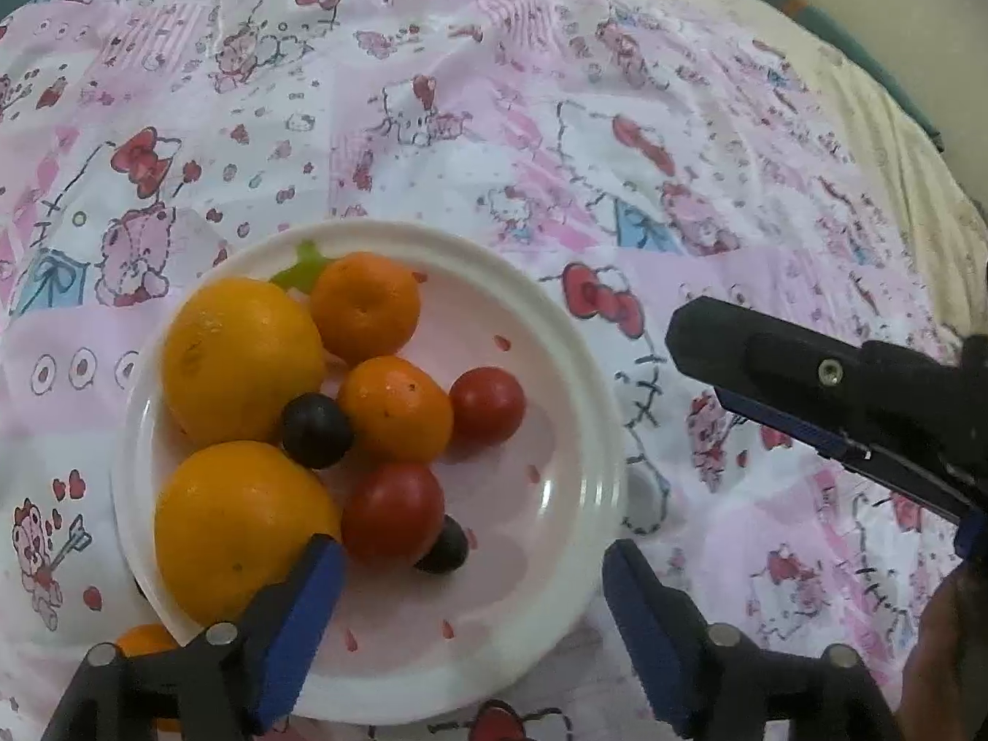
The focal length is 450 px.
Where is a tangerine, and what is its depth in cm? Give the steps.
Location: (401, 416)
Edges: (344, 380), (448, 441)
Span in pixels = sqrt((448 - 344)^2 + (441 - 380)^2) = 121 px
Actual span ≈ 4.2 cm
Depth = focal length * actual span / span in pixels = 450 * 4.2 / 121 = 15.6 cm
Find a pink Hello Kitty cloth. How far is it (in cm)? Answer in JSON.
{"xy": [154, 116], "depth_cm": 17.7}
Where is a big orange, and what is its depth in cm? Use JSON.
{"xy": [239, 512], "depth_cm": 11.0}
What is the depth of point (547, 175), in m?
0.231
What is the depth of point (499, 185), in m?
0.219
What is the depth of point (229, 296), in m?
0.129
